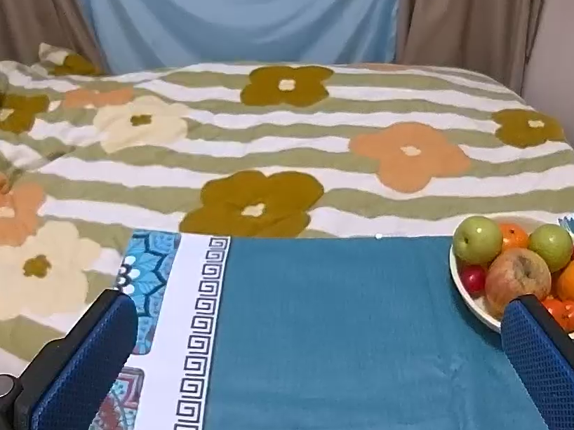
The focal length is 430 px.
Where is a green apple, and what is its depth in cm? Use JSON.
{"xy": [478, 240], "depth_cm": 43.2}
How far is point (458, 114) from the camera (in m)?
1.188
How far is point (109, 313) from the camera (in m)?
0.091
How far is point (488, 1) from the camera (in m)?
1.490
